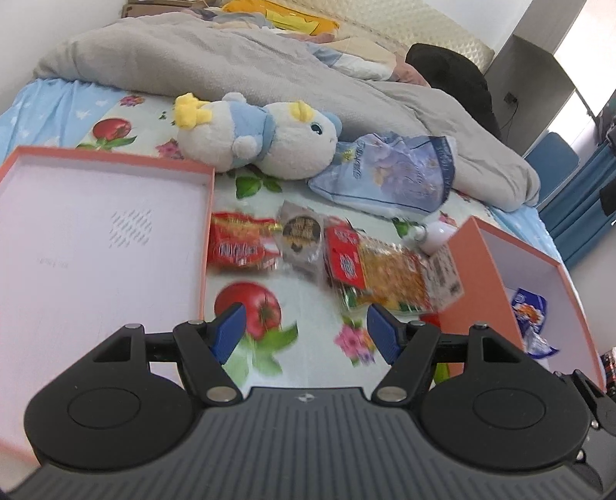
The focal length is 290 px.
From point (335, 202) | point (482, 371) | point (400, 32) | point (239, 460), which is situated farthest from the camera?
point (400, 32)

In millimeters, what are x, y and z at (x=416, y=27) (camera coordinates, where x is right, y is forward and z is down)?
(691, 1361, -1362)

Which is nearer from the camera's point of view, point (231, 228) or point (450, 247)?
point (231, 228)

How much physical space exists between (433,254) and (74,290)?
0.468 m

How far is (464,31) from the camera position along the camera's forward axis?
1325 millimetres

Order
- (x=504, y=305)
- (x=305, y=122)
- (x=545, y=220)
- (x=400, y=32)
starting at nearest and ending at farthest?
1. (x=504, y=305)
2. (x=305, y=122)
3. (x=400, y=32)
4. (x=545, y=220)

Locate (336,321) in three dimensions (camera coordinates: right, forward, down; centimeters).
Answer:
(3.1, 30.9, 8.8)

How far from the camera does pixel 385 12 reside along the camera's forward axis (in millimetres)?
1307

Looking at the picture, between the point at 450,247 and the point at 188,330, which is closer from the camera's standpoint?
the point at 188,330

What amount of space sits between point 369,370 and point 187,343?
0.820ft

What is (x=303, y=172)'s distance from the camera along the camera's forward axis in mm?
385

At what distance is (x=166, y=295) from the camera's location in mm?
249

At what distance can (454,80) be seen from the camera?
95.1cm

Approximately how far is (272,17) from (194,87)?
1071 millimetres

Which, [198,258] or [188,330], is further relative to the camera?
[198,258]

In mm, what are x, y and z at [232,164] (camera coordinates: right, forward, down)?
(-96, 350, -98)

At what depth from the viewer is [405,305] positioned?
14.00 inches

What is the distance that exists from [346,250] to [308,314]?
10.5cm

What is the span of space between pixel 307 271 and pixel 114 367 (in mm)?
281

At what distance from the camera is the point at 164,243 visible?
0.282 m

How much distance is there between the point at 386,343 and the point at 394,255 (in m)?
0.296

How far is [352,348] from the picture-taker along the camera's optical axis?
0.294m

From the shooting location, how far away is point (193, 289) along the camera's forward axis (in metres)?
0.265
